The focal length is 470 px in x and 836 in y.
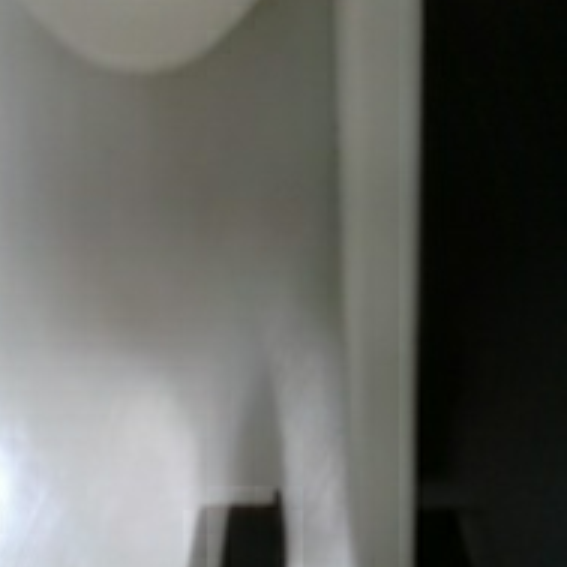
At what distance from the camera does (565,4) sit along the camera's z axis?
0.07m

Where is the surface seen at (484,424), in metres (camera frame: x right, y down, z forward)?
(0.037, 0.015, 0.086)

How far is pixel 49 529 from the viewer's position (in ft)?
0.26

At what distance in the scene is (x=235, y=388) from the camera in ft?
0.25

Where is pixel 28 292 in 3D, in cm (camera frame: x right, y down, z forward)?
(-3.8, 0.1, 7.2)

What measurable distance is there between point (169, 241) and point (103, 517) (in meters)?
0.03

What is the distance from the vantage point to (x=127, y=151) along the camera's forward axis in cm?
6.8

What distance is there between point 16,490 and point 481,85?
0.08m

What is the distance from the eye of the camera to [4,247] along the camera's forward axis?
7.1 cm

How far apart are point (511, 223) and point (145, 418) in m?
0.06

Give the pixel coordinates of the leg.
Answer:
(373, 319)

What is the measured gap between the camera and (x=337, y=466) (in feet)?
0.25

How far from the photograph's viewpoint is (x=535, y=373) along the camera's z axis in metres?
0.08

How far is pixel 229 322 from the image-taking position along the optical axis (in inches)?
2.87
